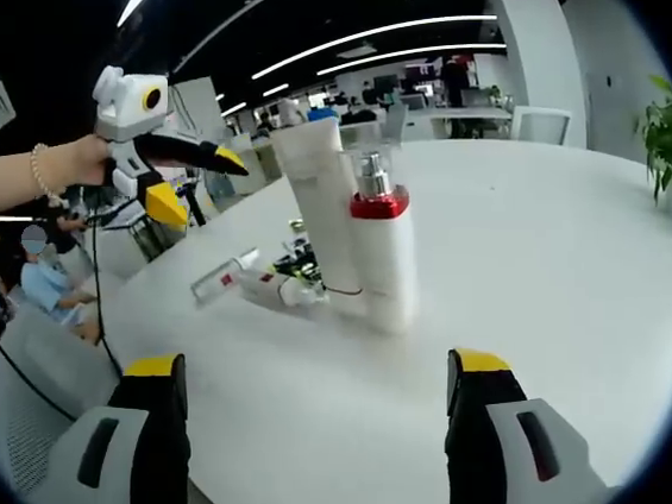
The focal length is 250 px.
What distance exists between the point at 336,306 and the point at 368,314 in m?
0.039

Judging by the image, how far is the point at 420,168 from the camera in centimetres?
63.1

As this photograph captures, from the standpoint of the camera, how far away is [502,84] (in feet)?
9.391

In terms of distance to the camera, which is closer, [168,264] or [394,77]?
[168,264]

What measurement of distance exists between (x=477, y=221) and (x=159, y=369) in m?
0.411

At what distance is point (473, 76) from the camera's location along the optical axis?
3166mm

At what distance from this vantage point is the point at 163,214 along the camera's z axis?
0.569 feet

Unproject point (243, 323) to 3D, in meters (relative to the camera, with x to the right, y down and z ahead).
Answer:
(-0.111, 0.088, 0.284)

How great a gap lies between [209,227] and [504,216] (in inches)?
27.34

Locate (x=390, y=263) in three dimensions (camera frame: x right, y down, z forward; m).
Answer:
(0.040, 0.008, 0.182)

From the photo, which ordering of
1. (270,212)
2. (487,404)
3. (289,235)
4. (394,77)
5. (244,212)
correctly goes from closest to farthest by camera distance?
(487,404)
(289,235)
(270,212)
(244,212)
(394,77)

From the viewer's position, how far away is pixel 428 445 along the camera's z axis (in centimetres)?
12.9

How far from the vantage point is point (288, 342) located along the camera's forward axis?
0.246 m

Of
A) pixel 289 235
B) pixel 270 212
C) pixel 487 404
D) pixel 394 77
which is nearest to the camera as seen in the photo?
pixel 487 404

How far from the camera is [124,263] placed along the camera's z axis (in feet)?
3.963

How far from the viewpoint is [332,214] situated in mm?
202

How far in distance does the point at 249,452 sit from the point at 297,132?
0.850ft

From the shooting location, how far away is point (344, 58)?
4.036m

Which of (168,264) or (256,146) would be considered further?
(256,146)

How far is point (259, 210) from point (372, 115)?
7.259 ft

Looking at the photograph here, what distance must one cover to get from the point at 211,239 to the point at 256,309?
341mm

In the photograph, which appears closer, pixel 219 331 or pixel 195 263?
pixel 219 331

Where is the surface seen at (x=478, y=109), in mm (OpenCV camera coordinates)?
(1765, -1684, 2336)
